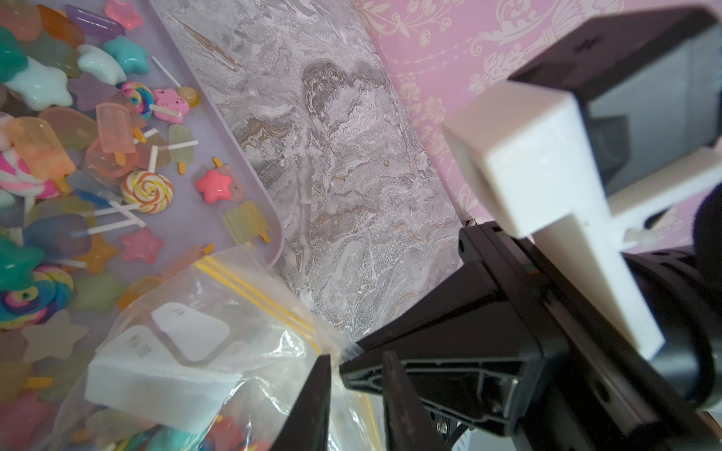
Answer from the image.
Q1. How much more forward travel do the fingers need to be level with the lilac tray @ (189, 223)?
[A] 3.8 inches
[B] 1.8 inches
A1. A

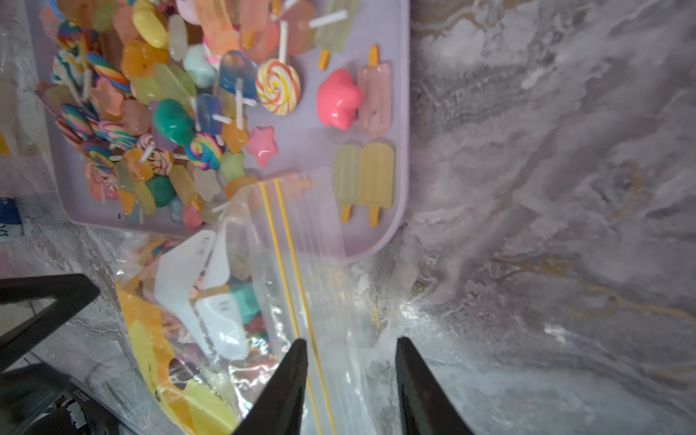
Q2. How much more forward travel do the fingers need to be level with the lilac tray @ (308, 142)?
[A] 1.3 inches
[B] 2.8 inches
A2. B

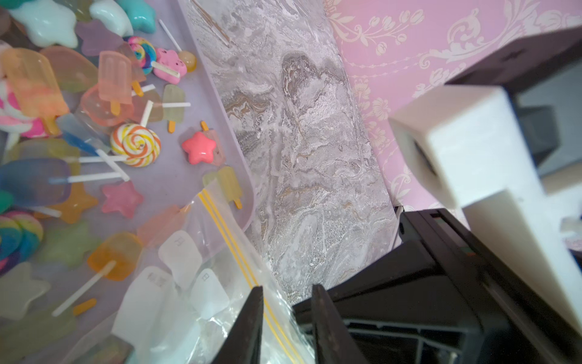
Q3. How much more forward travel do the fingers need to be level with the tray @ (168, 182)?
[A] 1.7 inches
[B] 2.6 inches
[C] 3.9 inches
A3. B

